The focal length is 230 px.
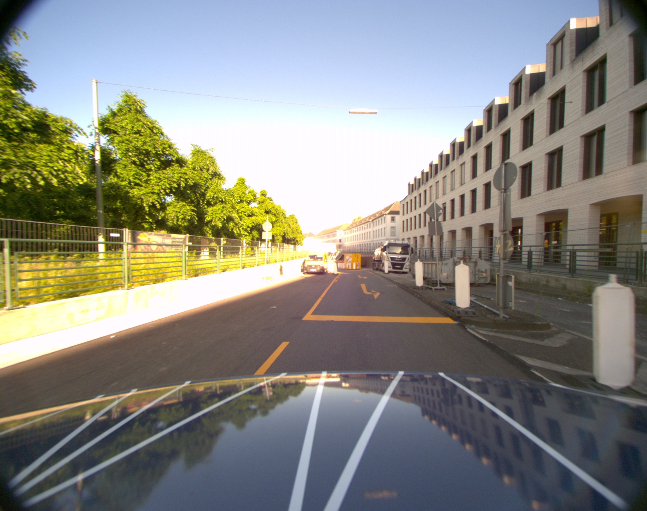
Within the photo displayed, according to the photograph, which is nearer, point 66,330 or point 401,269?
point 66,330

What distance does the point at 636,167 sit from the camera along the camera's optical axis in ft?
34.5

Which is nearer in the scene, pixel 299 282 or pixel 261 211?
pixel 299 282

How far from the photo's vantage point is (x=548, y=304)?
7.77m

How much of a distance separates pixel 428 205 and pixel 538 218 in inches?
868

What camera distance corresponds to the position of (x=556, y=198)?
48.4 ft

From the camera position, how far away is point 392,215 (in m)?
64.6

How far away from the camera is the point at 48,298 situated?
192 inches

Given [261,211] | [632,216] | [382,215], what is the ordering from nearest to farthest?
[632,216] → [261,211] → [382,215]

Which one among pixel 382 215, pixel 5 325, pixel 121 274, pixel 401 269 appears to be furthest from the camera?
pixel 382 215

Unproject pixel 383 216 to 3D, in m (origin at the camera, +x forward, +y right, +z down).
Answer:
(67.89, 17.61, -12.24)

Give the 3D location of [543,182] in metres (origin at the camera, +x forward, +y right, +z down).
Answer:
(15.68, 15.12, -5.21)

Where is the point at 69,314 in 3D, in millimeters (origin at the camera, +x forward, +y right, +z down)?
(4611, -5182, 1132)

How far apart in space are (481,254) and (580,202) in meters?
5.92

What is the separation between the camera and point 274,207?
34258 millimetres

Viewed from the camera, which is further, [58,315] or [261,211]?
[261,211]

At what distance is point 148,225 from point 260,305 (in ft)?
38.8

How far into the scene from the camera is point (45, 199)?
13.7m

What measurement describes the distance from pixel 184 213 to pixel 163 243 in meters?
4.25

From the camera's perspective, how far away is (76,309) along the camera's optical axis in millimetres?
4735

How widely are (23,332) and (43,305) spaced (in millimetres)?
1016

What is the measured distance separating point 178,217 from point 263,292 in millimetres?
8145

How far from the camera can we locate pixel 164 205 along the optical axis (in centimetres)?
1434
